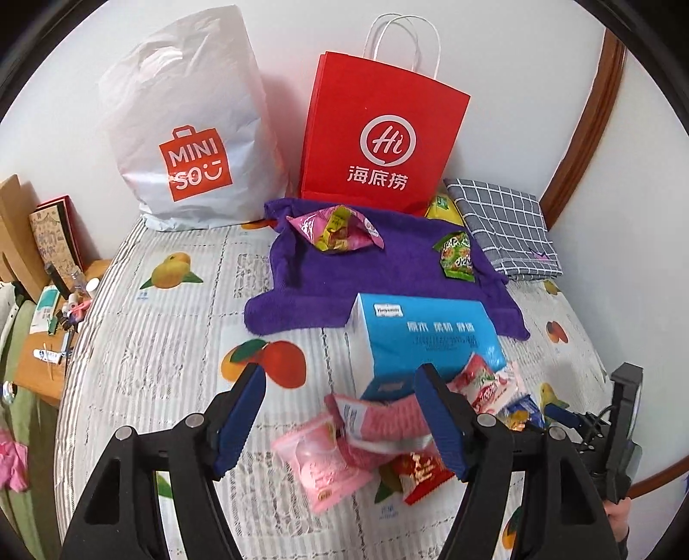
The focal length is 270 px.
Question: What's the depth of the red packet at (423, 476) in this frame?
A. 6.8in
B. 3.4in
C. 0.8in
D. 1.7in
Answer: A

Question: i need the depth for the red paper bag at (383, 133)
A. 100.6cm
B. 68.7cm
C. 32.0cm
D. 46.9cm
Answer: C

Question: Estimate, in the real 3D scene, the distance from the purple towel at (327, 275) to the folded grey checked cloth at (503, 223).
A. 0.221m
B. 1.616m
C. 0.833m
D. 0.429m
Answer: D

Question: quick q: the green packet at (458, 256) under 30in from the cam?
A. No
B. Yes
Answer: B

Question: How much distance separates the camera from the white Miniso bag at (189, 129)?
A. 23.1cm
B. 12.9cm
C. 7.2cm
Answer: A

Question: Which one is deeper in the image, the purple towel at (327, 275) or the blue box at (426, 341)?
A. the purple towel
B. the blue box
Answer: A

